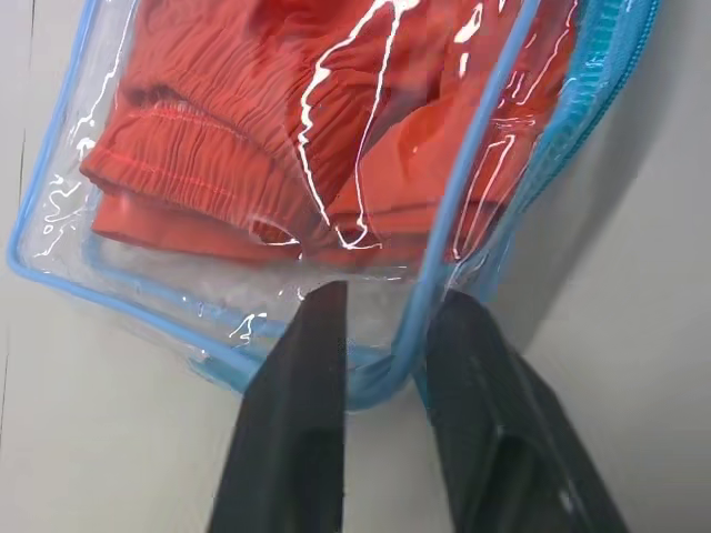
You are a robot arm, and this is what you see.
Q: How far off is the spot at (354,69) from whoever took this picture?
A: approximately 106 millimetres
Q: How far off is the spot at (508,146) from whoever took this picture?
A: approximately 86 millimetres
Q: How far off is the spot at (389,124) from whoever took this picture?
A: approximately 103 millimetres
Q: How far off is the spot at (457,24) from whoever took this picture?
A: approximately 98 millimetres
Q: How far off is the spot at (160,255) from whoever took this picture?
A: approximately 158 millimetres
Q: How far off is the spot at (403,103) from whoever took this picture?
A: approximately 103 millimetres
